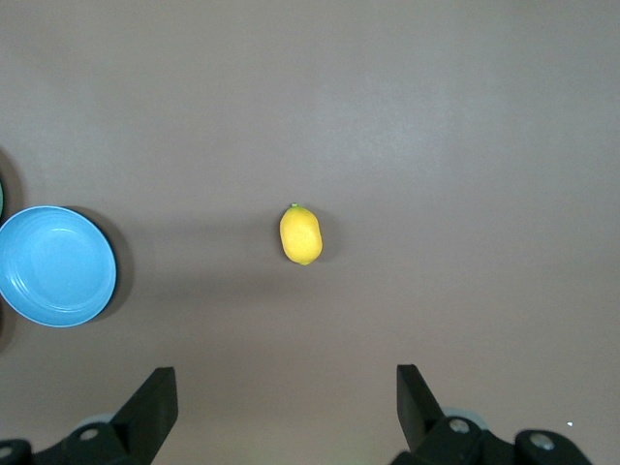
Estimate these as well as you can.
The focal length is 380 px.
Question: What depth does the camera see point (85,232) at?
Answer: 0.595 m

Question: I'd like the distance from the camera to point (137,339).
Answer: 0.636 m

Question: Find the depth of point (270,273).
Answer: 0.609 m

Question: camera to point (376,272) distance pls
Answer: 0.604 m

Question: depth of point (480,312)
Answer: 0.611 m

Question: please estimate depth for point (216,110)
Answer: 0.568 m

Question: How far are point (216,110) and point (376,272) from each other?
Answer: 0.354 m

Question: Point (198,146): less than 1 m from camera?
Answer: Yes

